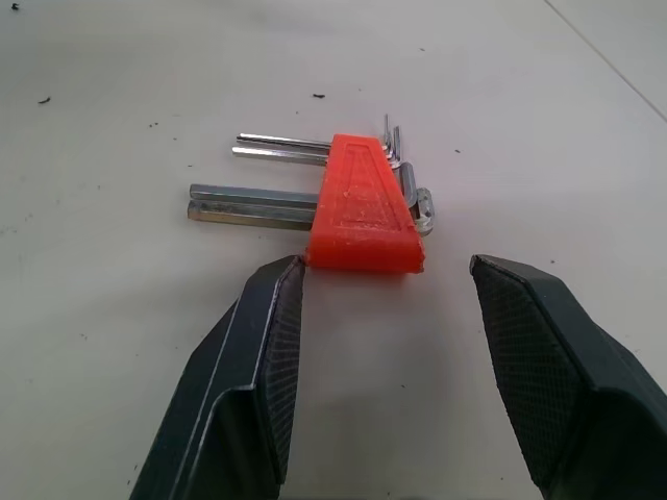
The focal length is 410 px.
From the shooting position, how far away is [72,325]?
9.4cm

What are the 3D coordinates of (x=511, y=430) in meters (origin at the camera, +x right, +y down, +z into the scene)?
(0.038, 0.038, 0.085)

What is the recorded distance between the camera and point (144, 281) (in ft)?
0.338

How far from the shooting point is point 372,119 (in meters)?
0.145

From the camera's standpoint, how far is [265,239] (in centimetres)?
11.5

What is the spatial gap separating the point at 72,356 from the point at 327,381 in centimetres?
5.7

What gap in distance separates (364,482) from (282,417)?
2.6 centimetres

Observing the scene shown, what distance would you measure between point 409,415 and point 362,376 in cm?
1.3

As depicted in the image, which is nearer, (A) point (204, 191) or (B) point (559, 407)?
(B) point (559, 407)

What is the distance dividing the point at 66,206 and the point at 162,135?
0.035 m

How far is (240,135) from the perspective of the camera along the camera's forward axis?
0.130m

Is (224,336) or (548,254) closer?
(224,336)

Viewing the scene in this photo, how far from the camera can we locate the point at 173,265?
4.21 inches

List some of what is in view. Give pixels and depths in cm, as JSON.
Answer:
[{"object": "holder", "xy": [362, 205], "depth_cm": 10.8}]

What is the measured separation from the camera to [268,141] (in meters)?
0.130

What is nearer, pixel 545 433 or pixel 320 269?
pixel 545 433

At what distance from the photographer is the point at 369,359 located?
0.098m

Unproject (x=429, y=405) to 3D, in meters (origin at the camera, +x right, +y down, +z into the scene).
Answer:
(0.023, 0.035, 0.091)
